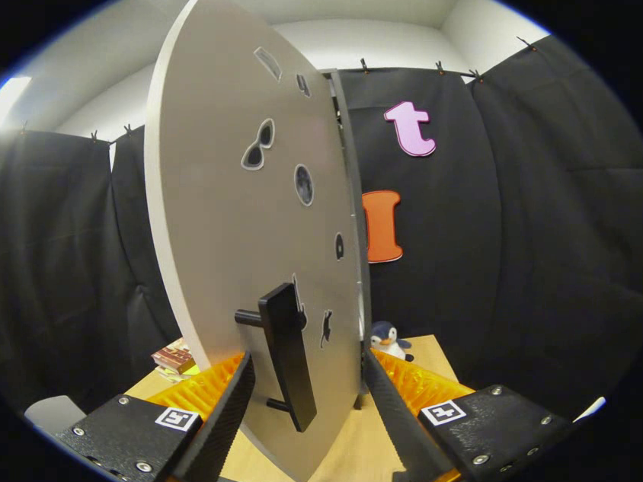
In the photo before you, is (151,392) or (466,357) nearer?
(151,392)

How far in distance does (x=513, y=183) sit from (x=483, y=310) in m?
0.573

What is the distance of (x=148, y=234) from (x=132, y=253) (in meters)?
0.144

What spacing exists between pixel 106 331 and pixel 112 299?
177 mm

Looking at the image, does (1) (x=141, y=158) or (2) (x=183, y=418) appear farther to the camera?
(1) (x=141, y=158)

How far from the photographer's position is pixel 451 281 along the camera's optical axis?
799 millimetres

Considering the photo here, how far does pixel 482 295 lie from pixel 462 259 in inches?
7.83

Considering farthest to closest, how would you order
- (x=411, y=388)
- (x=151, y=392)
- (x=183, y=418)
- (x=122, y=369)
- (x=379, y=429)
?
1. (x=122, y=369)
2. (x=151, y=392)
3. (x=379, y=429)
4. (x=411, y=388)
5. (x=183, y=418)

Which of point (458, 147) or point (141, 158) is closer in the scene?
point (458, 147)

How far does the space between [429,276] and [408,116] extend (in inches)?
25.49

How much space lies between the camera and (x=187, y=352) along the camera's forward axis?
655mm

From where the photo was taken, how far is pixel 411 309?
0.830 m

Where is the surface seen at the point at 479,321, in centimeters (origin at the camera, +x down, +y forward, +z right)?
(35.7, 80.2, 63.8)

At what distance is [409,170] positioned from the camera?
0.766 metres

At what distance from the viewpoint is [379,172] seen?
775mm

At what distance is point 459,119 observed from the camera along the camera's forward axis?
715 mm

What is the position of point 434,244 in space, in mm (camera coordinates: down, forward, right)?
(8, 791, 386)

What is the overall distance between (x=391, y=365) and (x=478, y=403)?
0.206 ft

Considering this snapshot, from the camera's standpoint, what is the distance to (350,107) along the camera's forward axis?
752 millimetres

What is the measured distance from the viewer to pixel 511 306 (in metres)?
0.768

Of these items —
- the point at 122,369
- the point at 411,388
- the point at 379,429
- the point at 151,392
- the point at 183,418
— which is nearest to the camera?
the point at 183,418

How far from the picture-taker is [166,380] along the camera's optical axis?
58.8cm

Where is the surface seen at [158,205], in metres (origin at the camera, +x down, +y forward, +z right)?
(-0.021, 0.104, -0.080)
